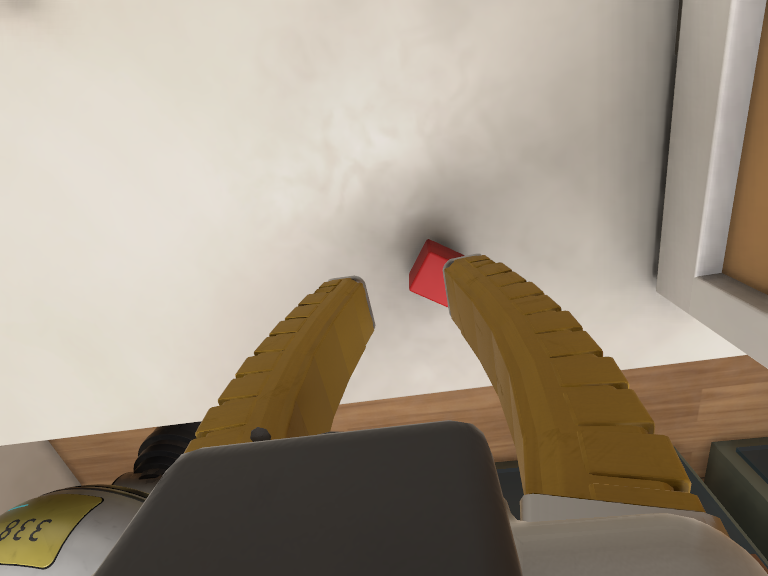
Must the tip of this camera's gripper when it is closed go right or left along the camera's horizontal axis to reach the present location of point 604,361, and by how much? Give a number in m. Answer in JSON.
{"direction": "right", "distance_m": 0.038}

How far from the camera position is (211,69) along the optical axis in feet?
0.828

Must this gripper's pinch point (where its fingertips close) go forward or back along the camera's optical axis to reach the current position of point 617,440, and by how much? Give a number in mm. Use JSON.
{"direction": "back", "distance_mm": 105}

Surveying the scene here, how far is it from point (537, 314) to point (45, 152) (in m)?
0.365

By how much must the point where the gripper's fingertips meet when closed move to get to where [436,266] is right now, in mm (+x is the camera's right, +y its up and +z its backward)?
(26, 20, -95)

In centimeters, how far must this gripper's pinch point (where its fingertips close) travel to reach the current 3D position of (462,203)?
13.8

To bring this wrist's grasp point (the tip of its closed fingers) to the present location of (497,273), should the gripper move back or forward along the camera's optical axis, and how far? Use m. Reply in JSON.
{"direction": "back", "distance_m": 0.032}

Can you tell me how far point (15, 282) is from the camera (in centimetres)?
33.1

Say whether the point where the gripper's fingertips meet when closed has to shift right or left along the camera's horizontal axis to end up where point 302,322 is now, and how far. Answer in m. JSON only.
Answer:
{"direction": "left", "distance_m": 0.040}

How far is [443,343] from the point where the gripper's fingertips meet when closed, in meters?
0.172

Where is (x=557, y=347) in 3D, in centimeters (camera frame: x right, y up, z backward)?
(4.2, -1.4, -9.0)

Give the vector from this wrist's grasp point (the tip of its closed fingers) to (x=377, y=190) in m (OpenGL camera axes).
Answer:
(-0.016, 0.078, -0.110)

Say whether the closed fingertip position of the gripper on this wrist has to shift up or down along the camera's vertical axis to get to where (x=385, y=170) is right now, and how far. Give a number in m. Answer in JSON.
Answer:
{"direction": "up", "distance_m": 0.091}

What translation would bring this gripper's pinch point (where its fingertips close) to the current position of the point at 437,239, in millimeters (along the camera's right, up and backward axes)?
(31, 43, -122)

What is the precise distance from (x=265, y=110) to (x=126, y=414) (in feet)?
1.120

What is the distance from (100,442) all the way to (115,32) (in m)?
1.754

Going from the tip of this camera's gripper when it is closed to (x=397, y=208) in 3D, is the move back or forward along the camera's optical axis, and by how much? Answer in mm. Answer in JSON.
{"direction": "forward", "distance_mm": 114}

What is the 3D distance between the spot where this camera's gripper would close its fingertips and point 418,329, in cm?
16.0

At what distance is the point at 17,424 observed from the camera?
1.327ft

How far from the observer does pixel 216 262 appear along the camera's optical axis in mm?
311
